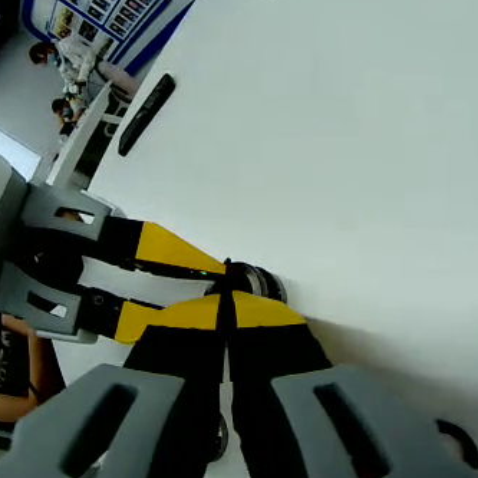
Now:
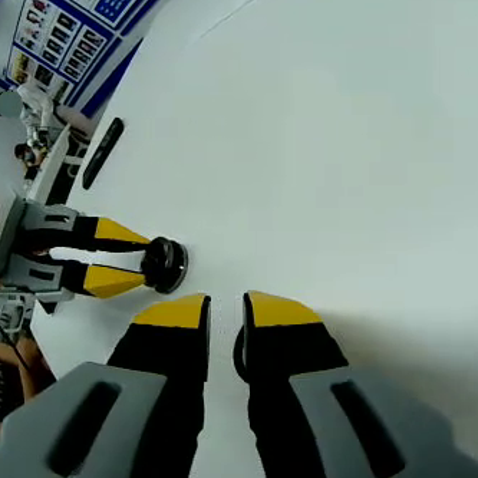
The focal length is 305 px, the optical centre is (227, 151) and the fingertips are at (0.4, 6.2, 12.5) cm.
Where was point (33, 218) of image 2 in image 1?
[38, 212]
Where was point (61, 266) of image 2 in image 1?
[78, 296]
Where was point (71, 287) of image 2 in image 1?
[92, 330]
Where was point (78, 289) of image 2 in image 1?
[104, 333]
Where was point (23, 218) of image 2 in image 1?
[22, 211]
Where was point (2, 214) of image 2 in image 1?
out of view
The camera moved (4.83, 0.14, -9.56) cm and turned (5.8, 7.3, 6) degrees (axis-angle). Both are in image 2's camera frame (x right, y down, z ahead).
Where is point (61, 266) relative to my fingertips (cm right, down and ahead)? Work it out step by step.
Same point in image 1: (78, 296)
Lens distortion: significant, but it mostly cancels in the depth
Corrected for the turn = (78, 296) rotated by (-5.8, -7.3, -6) degrees = (36, 368)
Shift in y = 368 - 266 = 102 px
Pixels from centre = 368 - 151 = 217 px
Depth = (focal length × move down - pixels from centre × move ahead) / shift = (305 × 0.14 - 217 × (-9.56)) / 102 = (42.7 - (-2074.52)) / 102 = 2117.22 / 102 = 20.8 cm
Right of the camera ≈ -13.5 cm
Down from the camera ≈ 9.2 cm
Offset = (right, down, depth) - fingertips = (-13.5, 9.2, 20.8) - (0.4, 6.2, 12.5) = (-13.9, 3.0, 8.3) cm
Would closing now pinch that exact spot? no
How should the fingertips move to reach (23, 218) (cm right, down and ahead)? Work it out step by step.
Same point in image 1: (22, 211)
Lens distortion: too large to triangulate
Depth ≈ 22.0 cm
Right of the camera ≈ -17.9 cm
Down from the camera ≈ 5.9 cm
Offset = (right, down, depth) - fingertips = (-17.9, 5.9, 22.0) - (0.4, 6.2, 12.5) = (-18.3, -0.3, 9.5) cm
Would closing now pinch that exact spot? no
